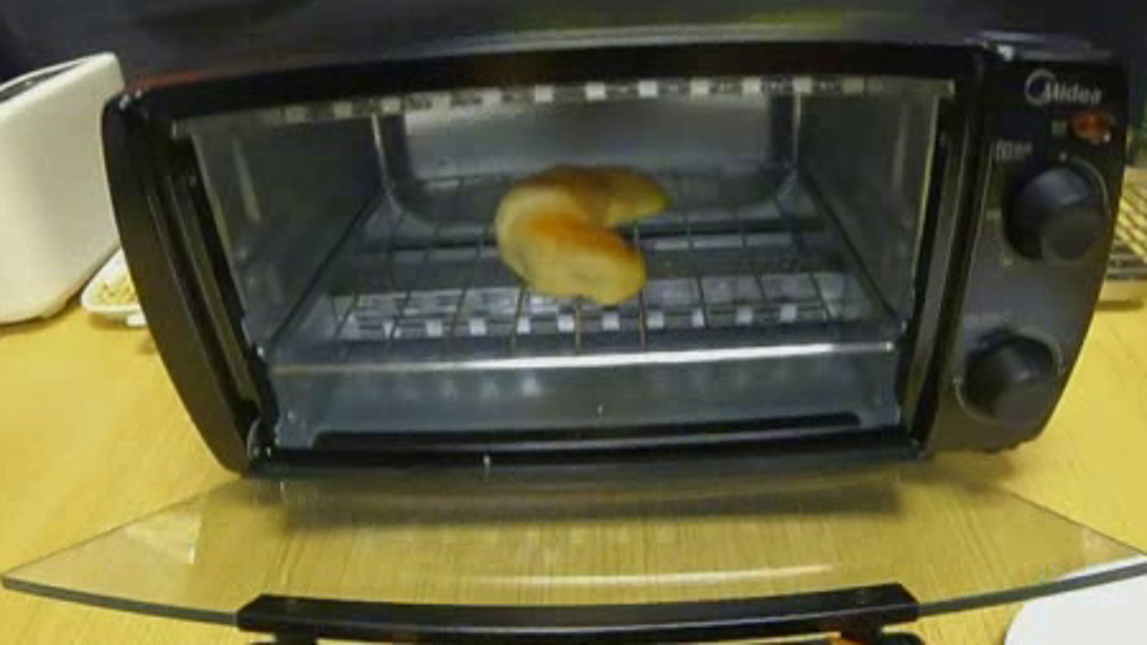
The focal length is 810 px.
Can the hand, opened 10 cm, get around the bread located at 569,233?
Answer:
yep
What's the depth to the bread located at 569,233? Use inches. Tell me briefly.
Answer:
From where the picture was taken, the bread located at 569,233 is about 12.7 in away.
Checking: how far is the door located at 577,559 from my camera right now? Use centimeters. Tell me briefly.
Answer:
The range from the camera to the door located at 577,559 is 28.8 cm.
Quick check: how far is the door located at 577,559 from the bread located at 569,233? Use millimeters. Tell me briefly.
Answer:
The distance from the door located at 577,559 to the bread located at 569,233 is 144 mm.
